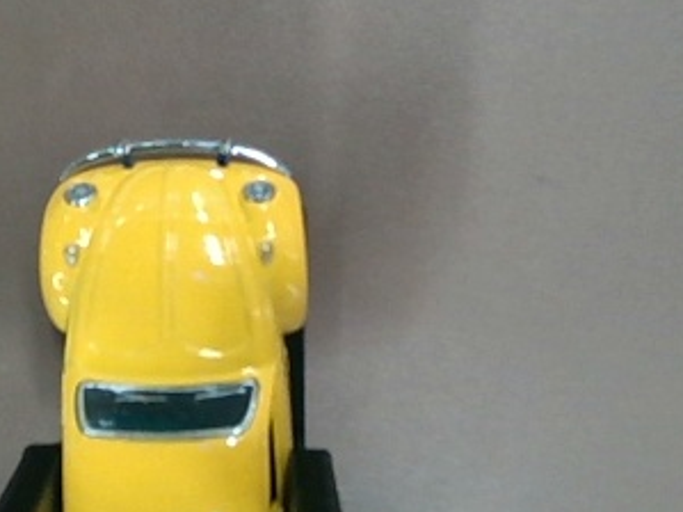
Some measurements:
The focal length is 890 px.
What depth does the camera see the spot at [444, 12] at, in cm? A rough figure will do. Leave out the unit. Answer: 17
Less than 9.2 cm between the lens and the car at [174, 405]? Answer: No
Please verify whether the lens is less than 30 cm from the spot at [569, 408]. Answer: Yes
What is the depth value of the spot at [334, 280], in cm? A rough figure will do. Leave out the unit. Answer: 18
Find the distance between the car at [174, 405] and the spot at [444, 12]. Give it in cm. A rough figure will do. Leave out the unit. Answer: 9
How long would a straight line from the spot at [65, 474] to the spot at [103, 218] be, in cm? A rough figure will do. Leave out the unit. Answer: 4
How far does the spot at [569, 408] sit from the spot at [334, 280], in cm? A rough figure will do. Leave out the unit. Answer: 5
Let me know the depth of the spot at [113, 10]. Give it in cm. A rough figure will do. Leave out the unit. Answer: 16
